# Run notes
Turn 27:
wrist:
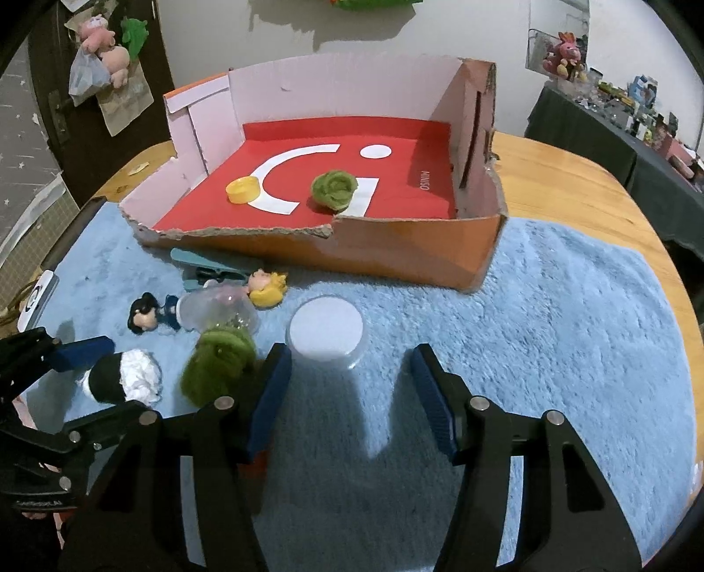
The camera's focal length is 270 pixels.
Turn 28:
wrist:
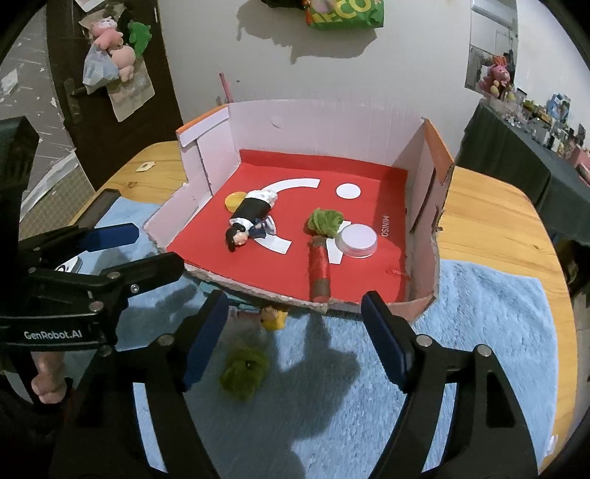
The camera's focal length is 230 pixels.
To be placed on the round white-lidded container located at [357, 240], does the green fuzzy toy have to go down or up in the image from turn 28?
up
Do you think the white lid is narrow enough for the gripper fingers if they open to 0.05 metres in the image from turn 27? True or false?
true
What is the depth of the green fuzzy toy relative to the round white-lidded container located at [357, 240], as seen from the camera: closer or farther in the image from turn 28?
closer
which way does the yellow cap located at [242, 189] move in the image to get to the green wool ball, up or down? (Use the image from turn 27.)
down
